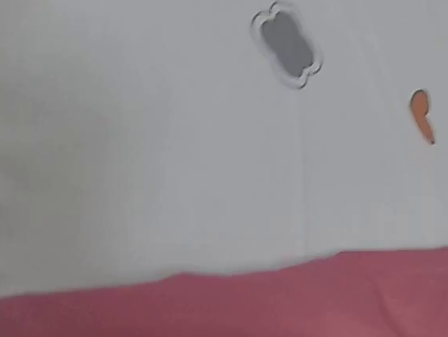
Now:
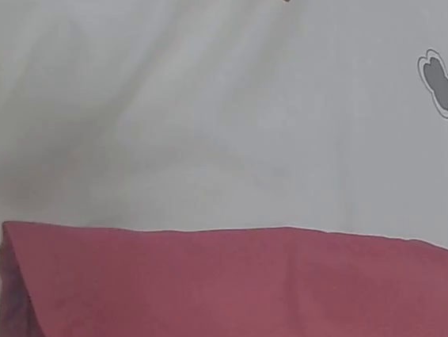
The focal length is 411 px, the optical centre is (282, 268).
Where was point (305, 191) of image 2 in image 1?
[28, 226]
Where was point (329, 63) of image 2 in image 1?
[85, 42]
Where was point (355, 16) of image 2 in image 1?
out of view
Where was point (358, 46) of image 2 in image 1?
[144, 11]
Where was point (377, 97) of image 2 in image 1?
[169, 75]
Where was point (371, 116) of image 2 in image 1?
[155, 102]
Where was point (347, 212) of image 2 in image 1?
[102, 240]
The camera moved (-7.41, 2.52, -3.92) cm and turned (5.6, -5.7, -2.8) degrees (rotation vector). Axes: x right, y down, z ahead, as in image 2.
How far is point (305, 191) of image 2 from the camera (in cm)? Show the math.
In image 1: (28, 226)
Lens distortion: too large to triangulate
Depth: about 16.0 cm
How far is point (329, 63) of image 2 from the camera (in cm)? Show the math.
In image 1: (85, 42)
Lens distortion: too large to triangulate
Depth: about 17.7 cm
